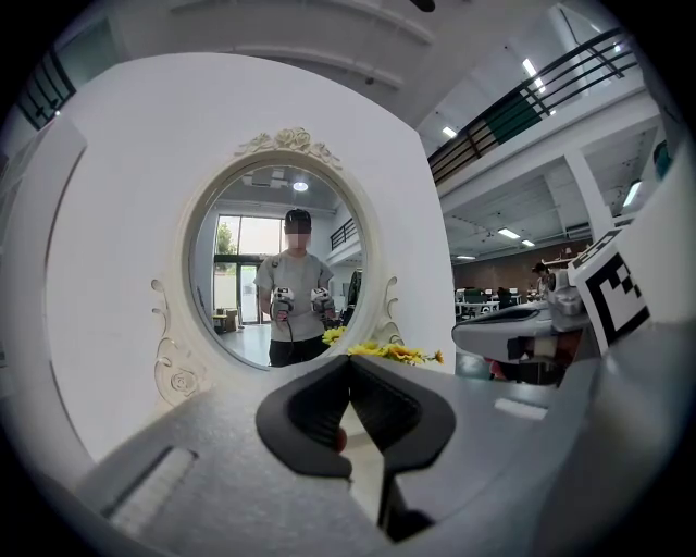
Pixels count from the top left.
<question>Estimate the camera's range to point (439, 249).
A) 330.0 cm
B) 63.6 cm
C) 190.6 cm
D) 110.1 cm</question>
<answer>B</answer>
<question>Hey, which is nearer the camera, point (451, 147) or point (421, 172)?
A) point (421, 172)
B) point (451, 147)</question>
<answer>A</answer>
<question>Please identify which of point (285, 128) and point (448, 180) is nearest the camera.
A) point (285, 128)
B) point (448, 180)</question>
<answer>A</answer>
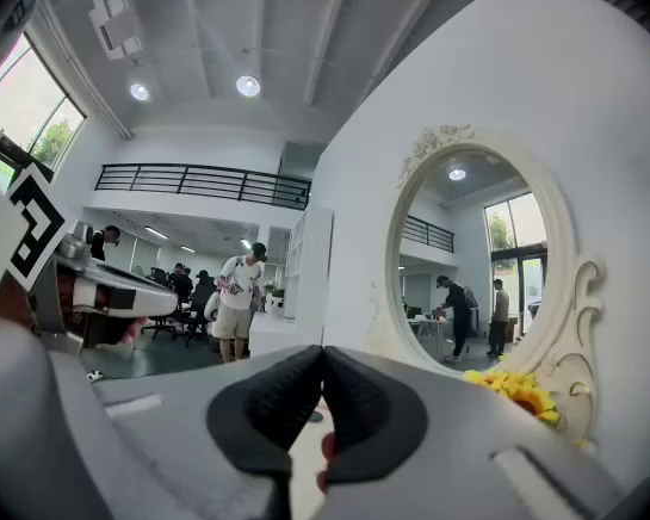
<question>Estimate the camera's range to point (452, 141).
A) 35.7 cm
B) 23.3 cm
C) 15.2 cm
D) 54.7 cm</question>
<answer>A</answer>
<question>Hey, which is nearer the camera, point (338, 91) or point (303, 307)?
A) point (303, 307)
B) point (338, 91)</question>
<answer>A</answer>
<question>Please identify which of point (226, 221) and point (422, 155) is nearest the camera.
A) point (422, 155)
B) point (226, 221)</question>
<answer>A</answer>
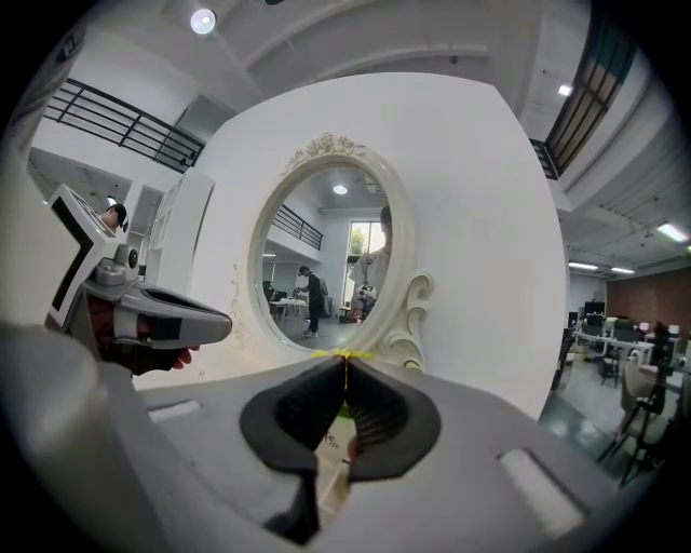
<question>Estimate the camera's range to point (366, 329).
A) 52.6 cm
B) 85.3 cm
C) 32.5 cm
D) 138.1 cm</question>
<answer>C</answer>
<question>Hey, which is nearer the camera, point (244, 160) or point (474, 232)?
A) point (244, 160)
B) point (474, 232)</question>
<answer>B</answer>
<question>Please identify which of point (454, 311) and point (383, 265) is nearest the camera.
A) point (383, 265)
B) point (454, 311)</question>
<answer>B</answer>
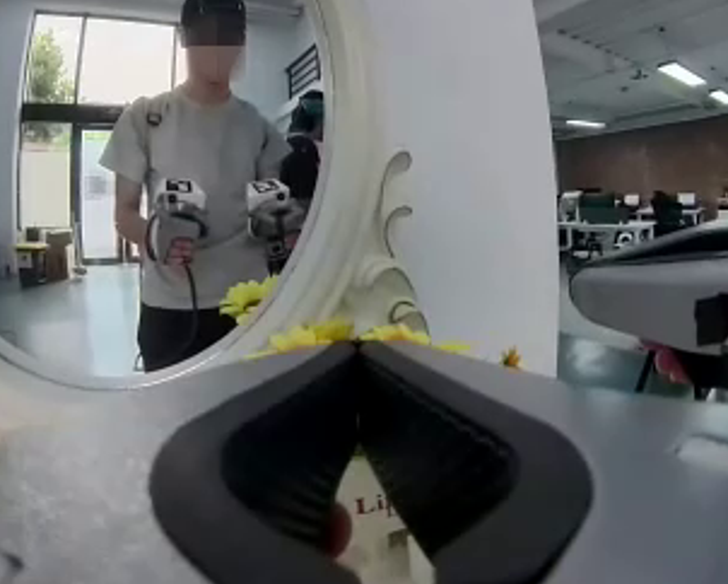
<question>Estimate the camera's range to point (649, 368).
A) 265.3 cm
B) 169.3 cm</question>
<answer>B</answer>
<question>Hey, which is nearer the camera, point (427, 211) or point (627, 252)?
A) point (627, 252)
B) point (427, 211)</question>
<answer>A</answer>
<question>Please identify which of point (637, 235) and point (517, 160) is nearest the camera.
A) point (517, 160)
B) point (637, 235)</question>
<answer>A</answer>
